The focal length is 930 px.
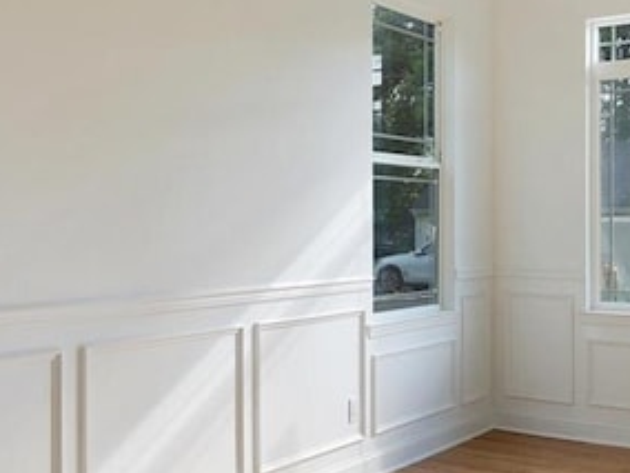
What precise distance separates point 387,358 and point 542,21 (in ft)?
7.14

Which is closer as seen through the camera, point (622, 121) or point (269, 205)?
point (269, 205)

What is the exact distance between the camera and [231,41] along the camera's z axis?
3.68m

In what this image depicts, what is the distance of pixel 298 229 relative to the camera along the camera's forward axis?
4.01 meters

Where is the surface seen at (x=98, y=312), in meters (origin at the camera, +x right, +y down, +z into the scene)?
(-0.72, 0.25, 3.16)

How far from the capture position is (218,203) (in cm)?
361

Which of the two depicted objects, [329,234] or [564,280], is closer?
[329,234]

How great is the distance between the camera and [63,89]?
305 centimetres

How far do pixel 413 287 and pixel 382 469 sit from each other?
0.97m

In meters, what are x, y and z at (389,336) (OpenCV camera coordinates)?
(0.37, 0.50, 4.62)

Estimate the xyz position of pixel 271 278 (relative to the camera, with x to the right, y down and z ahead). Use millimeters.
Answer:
(-175, 175, 3874)

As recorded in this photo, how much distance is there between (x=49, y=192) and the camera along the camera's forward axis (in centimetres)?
301

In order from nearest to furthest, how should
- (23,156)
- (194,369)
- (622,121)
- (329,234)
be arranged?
(23,156) → (194,369) → (329,234) → (622,121)

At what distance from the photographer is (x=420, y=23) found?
4.95 metres

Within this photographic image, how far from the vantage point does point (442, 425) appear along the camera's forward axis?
505 cm

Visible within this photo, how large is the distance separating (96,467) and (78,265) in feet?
2.24

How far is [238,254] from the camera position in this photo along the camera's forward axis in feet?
12.2

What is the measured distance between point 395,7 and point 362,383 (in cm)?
188

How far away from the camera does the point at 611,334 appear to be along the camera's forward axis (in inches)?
200

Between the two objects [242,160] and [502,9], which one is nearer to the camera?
[242,160]

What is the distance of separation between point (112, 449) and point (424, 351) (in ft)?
6.89

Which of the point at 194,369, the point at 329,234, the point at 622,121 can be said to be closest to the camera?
the point at 194,369

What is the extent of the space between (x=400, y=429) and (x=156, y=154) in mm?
2116
